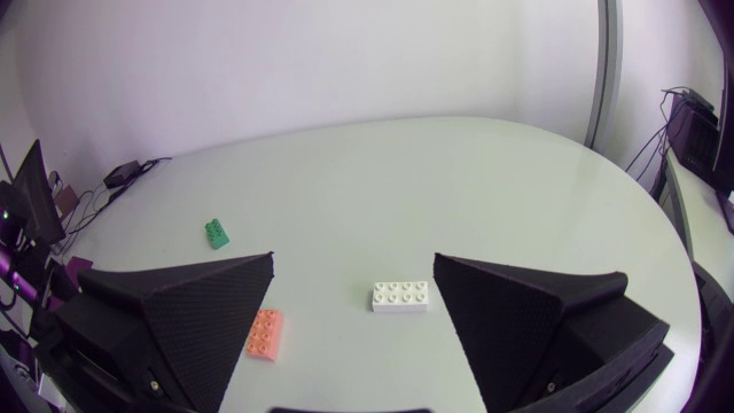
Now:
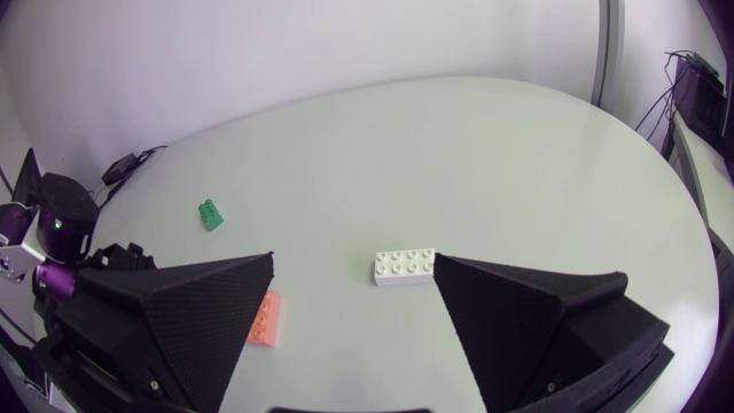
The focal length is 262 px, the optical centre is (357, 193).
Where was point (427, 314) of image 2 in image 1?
[417, 339]
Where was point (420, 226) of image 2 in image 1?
[415, 260]
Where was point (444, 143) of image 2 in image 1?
[441, 184]
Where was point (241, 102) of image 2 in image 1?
[249, 125]
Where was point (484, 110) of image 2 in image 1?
[481, 152]
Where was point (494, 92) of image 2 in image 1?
[492, 134]
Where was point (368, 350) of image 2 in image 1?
[364, 368]
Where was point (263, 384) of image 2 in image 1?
[263, 395]
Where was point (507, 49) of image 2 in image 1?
[507, 91]
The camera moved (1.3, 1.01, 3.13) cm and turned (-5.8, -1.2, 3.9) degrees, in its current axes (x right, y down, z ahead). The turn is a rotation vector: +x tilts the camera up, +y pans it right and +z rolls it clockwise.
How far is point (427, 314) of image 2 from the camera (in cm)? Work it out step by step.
Same point in image 1: (417, 339)
Lens distortion: too large to triangulate
Depth ≈ 22.9 cm
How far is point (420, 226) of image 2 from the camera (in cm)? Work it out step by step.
Same point in image 1: (415, 260)
Lens distortion: small
Without the rotation = (415, 260) rotated by (5.8, 1.2, -3.9) degrees = (423, 228)
Shift in x = 423 - 420 = 3 px, too small to triangulate
Depth ≈ 31.0 cm
